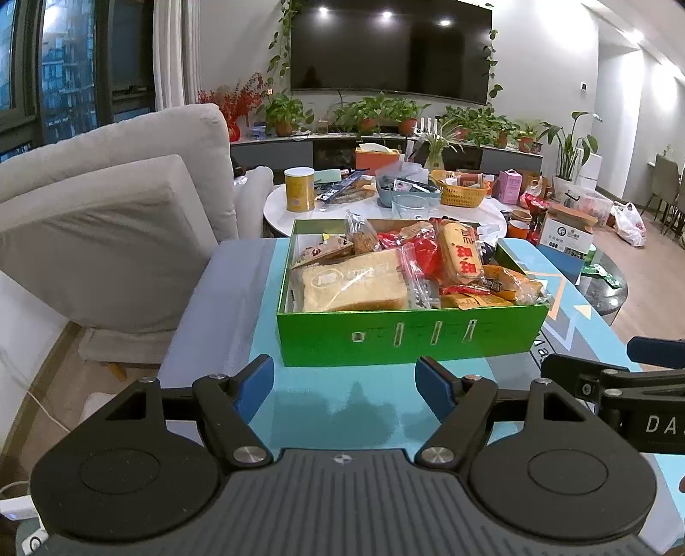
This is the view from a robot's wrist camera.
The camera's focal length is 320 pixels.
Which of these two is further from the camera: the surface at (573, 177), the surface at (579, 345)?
the surface at (573, 177)
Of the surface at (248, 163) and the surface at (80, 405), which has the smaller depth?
the surface at (80, 405)
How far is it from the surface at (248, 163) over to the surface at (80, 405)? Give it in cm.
187.0 cm
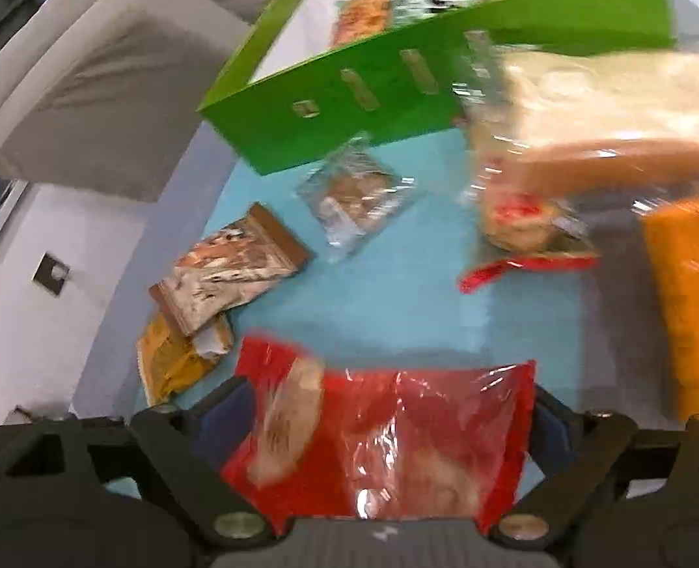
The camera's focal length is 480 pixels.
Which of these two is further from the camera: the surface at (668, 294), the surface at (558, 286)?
the surface at (558, 286)
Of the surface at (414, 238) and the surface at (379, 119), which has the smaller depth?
the surface at (414, 238)
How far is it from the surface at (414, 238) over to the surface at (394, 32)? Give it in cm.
9.9 cm
